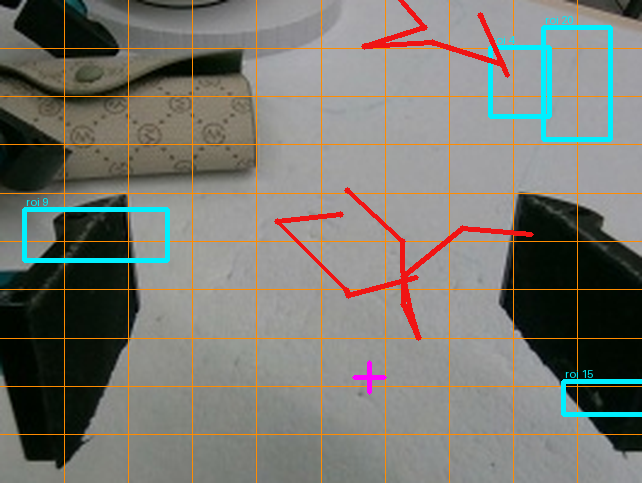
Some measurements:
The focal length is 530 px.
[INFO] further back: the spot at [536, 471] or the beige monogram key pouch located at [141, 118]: The beige monogram key pouch located at [141, 118]
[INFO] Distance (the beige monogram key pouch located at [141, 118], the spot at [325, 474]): 5.5 in
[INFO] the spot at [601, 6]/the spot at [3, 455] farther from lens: The spot at [601, 6]
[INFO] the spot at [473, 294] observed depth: 7.2 in
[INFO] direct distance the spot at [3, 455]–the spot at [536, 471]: 5.5 in
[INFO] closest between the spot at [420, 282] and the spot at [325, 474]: The spot at [325, 474]
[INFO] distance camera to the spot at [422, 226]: 8.0 in
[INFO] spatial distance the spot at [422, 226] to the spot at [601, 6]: 87.3 in
